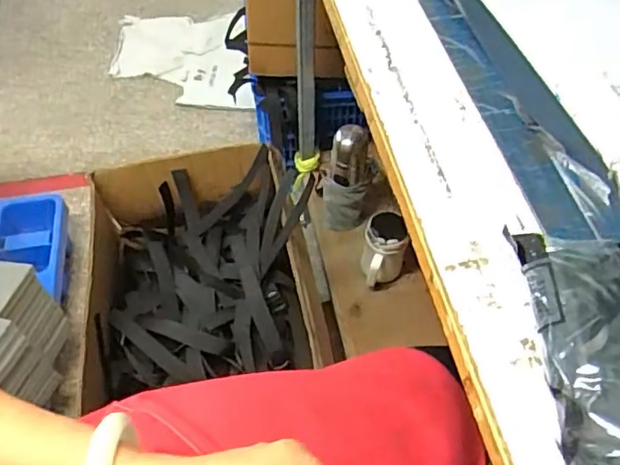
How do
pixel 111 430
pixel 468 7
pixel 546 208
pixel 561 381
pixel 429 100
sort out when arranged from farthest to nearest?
1. pixel 468 7
2. pixel 429 100
3. pixel 546 208
4. pixel 561 381
5. pixel 111 430

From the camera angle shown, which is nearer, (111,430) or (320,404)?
(111,430)

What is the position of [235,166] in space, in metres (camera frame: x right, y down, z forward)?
(-0.126, -0.112, 0.949)

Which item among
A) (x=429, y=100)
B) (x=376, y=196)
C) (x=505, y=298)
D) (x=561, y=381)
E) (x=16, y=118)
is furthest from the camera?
(x=16, y=118)

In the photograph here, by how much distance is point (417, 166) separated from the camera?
0.469 m

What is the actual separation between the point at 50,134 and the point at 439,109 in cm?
131.3

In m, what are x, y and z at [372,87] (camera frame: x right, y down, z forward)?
(0.059, -0.135, 0.524)

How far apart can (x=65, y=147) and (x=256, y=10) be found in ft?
2.362

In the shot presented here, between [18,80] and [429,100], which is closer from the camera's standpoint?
[429,100]

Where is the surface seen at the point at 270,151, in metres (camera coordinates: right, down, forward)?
(-0.067, -0.136, 0.945)

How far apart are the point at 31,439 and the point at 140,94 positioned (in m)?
1.453

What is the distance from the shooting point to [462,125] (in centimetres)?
49.0

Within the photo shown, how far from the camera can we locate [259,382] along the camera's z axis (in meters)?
0.421

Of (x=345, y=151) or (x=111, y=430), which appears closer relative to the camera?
(x=111, y=430)

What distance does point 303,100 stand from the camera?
1.189m

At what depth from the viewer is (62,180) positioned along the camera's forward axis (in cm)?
140.3

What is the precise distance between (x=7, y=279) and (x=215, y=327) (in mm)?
346

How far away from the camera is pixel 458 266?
410 millimetres

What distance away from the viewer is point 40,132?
4.997ft

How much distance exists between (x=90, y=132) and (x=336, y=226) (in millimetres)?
795

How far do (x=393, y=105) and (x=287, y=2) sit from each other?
61.0cm

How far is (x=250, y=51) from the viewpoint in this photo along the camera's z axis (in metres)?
1.119

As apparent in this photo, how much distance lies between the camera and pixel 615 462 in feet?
0.974
